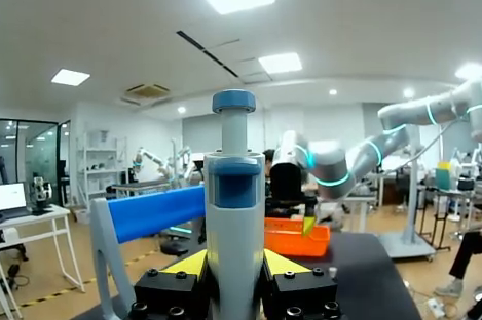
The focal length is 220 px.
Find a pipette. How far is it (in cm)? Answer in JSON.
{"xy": [233, 242], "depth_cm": 9.0}
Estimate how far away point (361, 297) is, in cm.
38.4
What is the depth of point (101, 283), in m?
0.302
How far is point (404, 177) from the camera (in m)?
3.504
